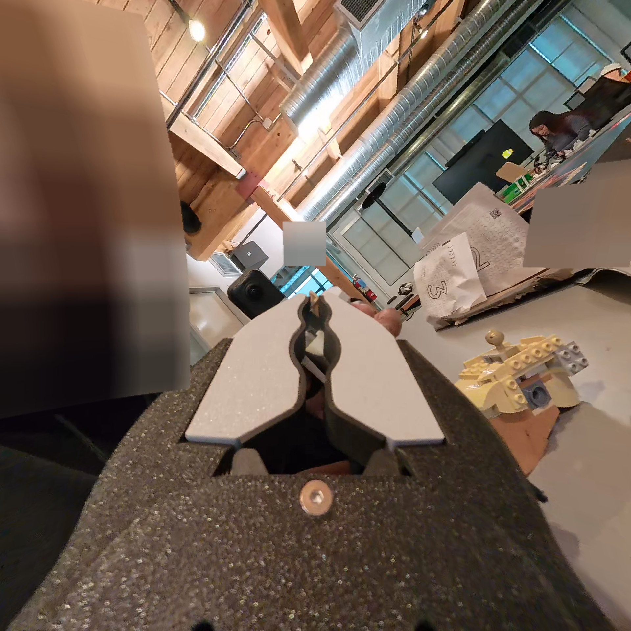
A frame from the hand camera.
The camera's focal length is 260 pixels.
<question>Measured from the camera, is the lego model at (512, 372) farther than point (264, 68)?</question>
<answer>no</answer>
<question>Compute the depth of the grey table at (580, 478) in camera coordinates. Measure in m. Tell me briefly.</question>
<answer>The depth is 0.12 meters.</answer>
<question>Depth of point (342, 332) from the viewer (m)? Tell me briefly.</question>
<answer>Close to 0.10 meters.</answer>
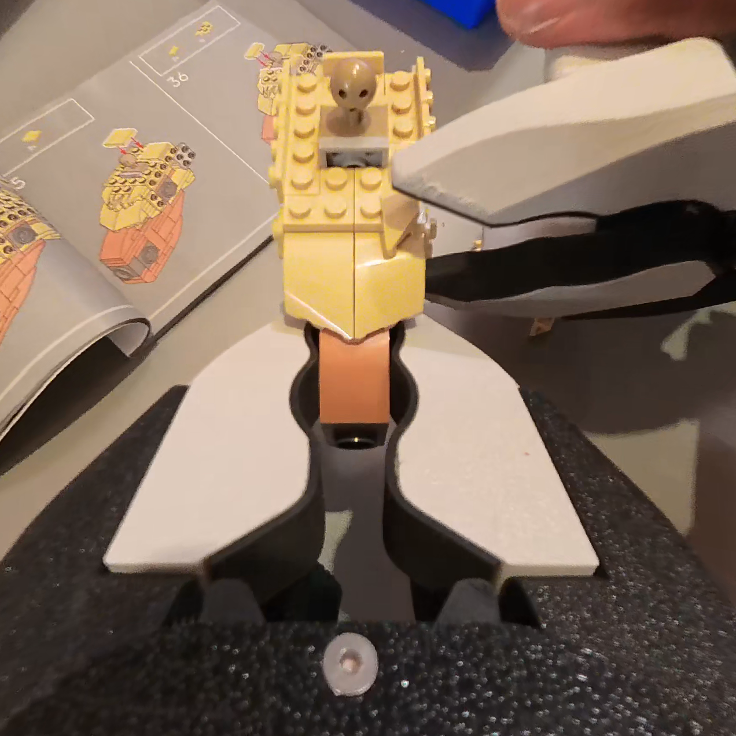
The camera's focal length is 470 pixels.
<question>Measured from the camera, is point (253, 533) farther than the tan wedge at (399, 220)?</question>
<answer>no</answer>
<question>Compute the depth of point (327, 293) in camera coordinates. Measure in m. Tell me briefly.</question>
<answer>The depth is 0.10 meters.</answer>
<question>Depth of point (449, 271) from the viewer (m)? Tell me briefly.</question>
<answer>Close to 0.13 meters.</answer>
